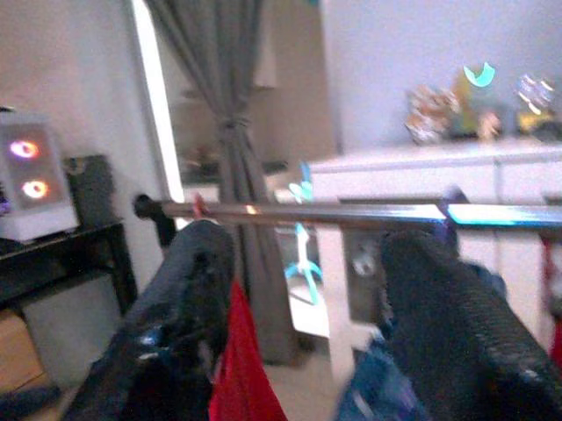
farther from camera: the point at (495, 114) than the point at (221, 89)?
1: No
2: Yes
1: No
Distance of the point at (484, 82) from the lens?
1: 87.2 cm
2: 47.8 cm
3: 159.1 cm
1: 87.2 cm
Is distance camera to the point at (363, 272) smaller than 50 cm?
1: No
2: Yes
1: No
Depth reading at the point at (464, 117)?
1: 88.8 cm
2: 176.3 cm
1: 88.8 cm
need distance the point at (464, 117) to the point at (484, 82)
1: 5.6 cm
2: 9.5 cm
2: 9.5 cm
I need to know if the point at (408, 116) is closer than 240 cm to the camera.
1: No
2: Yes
2: Yes
